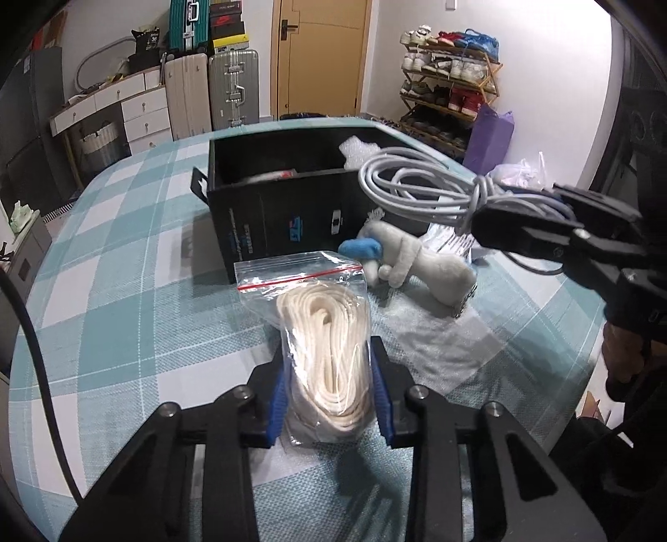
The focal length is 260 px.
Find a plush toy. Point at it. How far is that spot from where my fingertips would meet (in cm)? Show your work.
Where the fingertips would meet: pixel (331, 344), depth ~ 13.1 cm
Plush toy: pixel (448, 275), depth ~ 15.5 cm
Ahead = object depth - fingertip depth = 15.5 - 13.1 = 2.4 cm
Right of the fingertips ~ 7.6 cm
Down from the fingertips ~ -3.6 cm
Straight-line distance = sqrt(ahead**2 + right**2 + down**2) = sqrt(2.4**2 + 7.6**2 + (-3.6)**2) = 8.7 cm
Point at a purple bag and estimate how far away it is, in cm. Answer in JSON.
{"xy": [492, 129], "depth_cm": 97.5}
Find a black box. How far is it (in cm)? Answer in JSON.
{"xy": [313, 209], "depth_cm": 15.8}
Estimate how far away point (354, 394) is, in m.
0.100
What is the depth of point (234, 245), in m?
0.153
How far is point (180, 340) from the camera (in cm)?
13.9
